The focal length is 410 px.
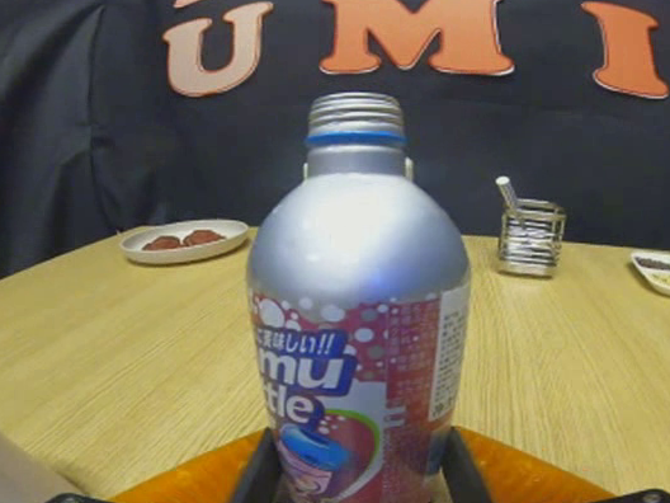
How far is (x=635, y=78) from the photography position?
0.553m

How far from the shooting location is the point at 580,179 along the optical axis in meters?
0.658

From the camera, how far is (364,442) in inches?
4.18

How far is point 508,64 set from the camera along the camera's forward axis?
0.648 m

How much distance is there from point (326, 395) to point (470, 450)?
0.192ft

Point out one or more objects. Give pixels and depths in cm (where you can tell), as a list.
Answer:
- round wooden table (643, 380)
- wire holder (531, 238)
- uncapped aluminium bottle (358, 329): 9.8 cm
- small plate (184, 240)

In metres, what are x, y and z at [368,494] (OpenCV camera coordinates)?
(0.010, 0.091, 0.112)

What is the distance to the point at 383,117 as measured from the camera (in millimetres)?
112

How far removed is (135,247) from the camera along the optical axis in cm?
63.7

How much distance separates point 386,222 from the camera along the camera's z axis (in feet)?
0.336

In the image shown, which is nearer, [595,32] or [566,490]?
[566,490]

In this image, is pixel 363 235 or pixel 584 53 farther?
pixel 584 53

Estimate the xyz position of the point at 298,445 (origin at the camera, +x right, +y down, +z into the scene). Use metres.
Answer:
(-0.012, 0.068, 0.113)

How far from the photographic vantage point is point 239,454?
121 millimetres

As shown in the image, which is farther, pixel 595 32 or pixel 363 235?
pixel 595 32

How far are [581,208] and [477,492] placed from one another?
2.446 ft

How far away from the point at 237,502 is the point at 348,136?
0.118 m

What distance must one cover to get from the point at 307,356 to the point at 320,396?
0.047ft
